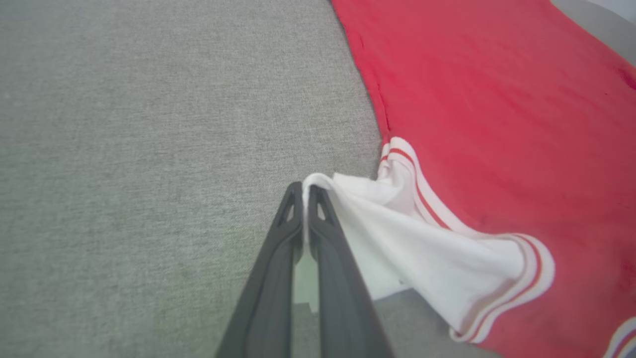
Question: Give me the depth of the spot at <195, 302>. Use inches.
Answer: 4.4 in

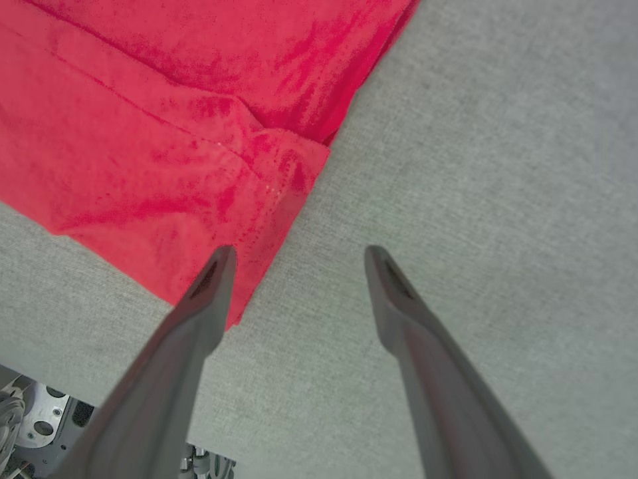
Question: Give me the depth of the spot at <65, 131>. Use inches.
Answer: 4.8 in

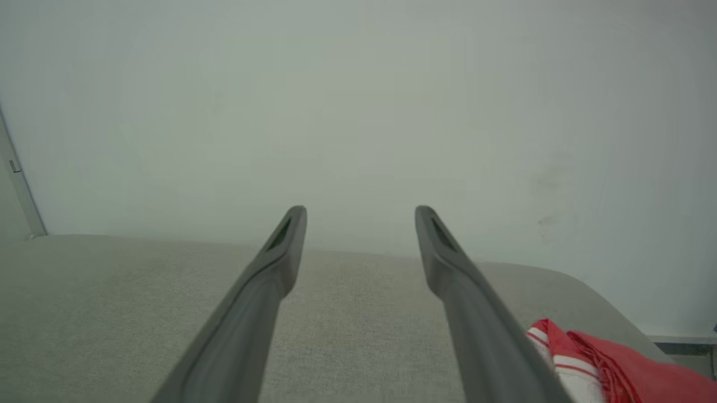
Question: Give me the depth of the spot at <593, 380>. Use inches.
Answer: 9.0 in

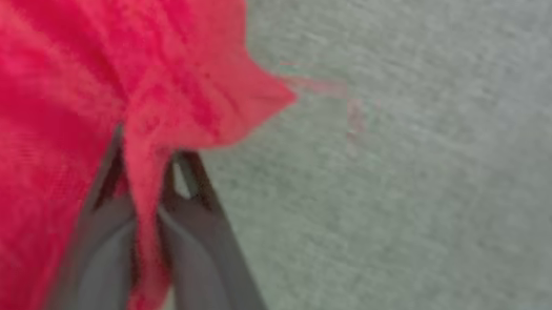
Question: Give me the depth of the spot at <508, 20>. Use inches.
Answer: 5.6 in

